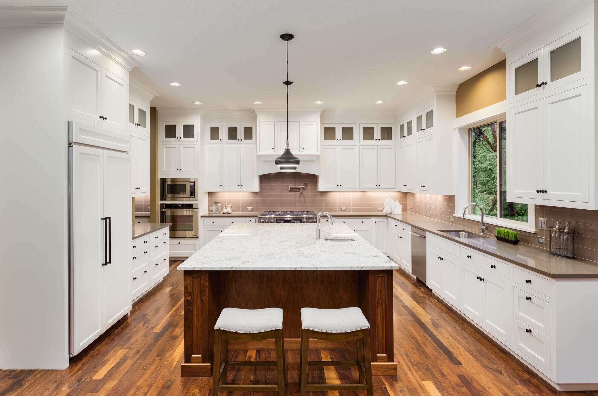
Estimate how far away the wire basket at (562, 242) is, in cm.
249.6
